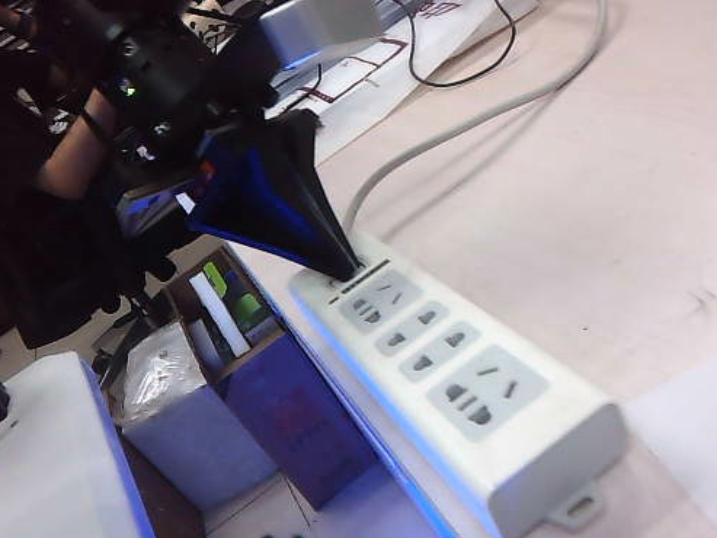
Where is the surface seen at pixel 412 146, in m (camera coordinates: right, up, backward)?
(0.042, 0.096, -0.519)

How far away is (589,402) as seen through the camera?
8.36 inches

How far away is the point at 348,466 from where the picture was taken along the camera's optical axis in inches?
44.98

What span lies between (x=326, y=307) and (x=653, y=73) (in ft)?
0.91

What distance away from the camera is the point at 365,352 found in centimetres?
28.1

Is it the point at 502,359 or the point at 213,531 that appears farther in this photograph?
the point at 213,531

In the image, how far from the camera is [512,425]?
0.22 meters

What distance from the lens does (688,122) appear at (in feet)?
1.23

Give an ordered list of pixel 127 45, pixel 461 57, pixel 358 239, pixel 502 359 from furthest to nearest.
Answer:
pixel 461 57
pixel 358 239
pixel 127 45
pixel 502 359

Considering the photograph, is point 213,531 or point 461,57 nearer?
point 461,57

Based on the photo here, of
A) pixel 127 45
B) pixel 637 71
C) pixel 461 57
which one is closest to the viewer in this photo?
pixel 127 45

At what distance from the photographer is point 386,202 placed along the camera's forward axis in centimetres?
46.5

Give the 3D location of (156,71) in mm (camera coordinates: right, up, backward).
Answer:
(-96, 94, -317)

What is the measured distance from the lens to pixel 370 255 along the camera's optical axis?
34.4cm

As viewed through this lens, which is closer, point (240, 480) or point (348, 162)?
point (348, 162)

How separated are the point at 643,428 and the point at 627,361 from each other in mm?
34

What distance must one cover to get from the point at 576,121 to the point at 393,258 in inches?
7.21

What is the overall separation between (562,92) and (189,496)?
3.233 ft

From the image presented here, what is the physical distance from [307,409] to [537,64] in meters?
0.70

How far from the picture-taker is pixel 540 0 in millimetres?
647

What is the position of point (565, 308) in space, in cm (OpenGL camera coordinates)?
(9.4, -1.8, -30.2)

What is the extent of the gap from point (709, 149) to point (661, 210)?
2.01 inches

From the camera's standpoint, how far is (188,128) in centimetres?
30.7
